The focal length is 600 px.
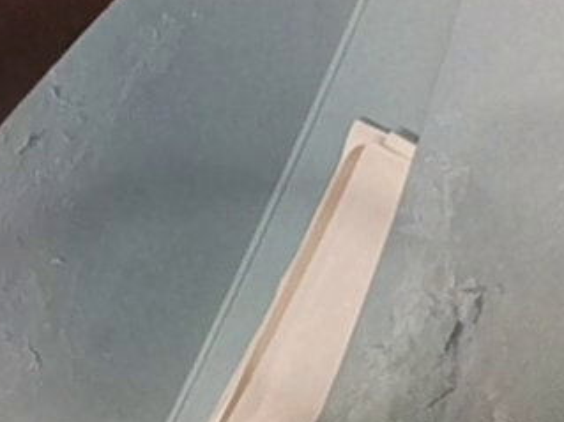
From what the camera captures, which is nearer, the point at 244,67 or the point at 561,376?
the point at 561,376

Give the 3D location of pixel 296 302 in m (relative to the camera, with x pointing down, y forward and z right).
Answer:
(0.016, 0.103, 0.003)

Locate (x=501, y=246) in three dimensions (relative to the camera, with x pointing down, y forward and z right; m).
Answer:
(0.005, 0.085, 0.032)

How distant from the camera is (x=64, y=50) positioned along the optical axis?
0.164 m

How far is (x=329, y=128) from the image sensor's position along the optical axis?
0.334 feet

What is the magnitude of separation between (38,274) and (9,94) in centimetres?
9.5

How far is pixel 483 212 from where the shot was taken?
3.42 inches

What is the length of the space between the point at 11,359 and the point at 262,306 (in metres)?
0.054

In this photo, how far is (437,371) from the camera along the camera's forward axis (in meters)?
0.089

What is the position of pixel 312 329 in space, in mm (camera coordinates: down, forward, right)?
(20, 101, 5)

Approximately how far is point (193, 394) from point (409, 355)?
0.045 meters

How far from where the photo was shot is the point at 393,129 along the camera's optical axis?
9.6 centimetres

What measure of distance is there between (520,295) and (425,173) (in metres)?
0.024

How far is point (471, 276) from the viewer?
0.087 metres

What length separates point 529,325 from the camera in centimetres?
8.1

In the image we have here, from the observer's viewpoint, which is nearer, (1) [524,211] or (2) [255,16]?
(1) [524,211]

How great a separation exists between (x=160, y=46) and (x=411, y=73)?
2.16 inches

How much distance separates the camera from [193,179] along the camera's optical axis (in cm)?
11.6

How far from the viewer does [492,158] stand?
3.41 inches

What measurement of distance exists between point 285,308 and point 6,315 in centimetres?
5.6

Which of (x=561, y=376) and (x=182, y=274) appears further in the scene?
(x=182, y=274)
